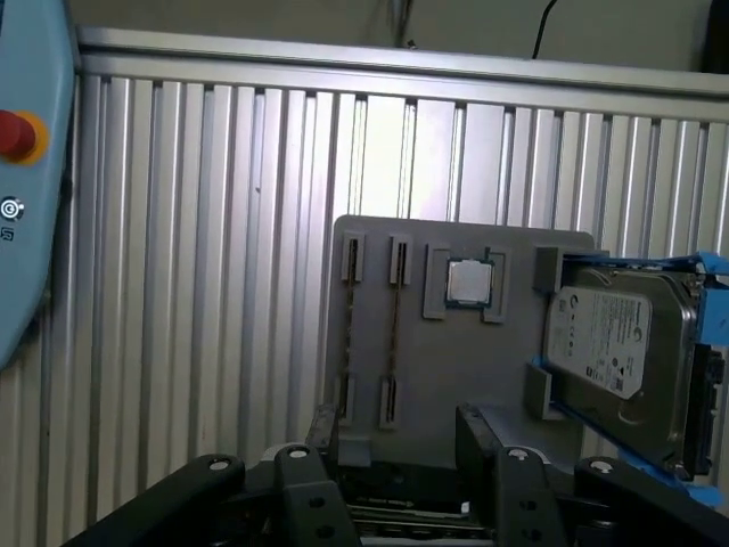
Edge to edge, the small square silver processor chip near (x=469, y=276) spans 33mm.
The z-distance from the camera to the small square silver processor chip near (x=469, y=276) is 341mm.
